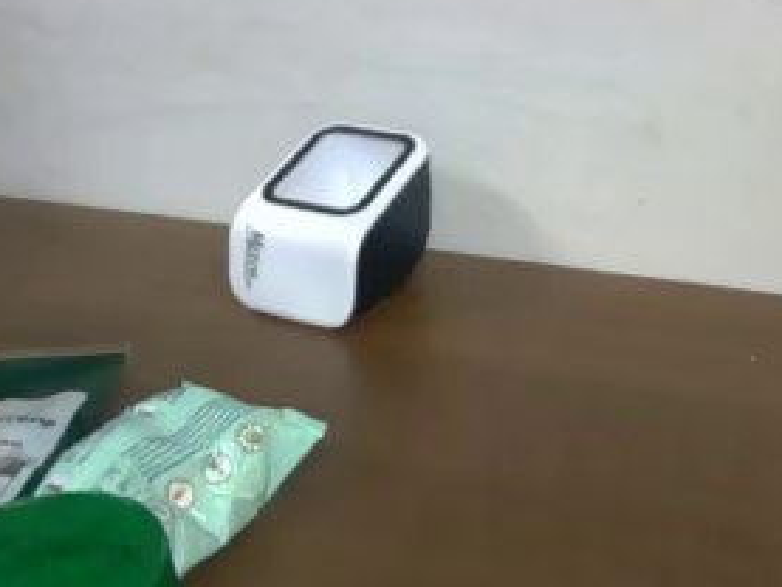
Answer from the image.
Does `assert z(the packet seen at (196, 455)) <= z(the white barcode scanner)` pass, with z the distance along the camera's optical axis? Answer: Yes.
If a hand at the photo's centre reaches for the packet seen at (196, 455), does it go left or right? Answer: Left.
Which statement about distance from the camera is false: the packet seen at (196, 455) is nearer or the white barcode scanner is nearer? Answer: The white barcode scanner is nearer.
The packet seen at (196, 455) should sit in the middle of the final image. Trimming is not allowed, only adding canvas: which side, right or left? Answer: Left.
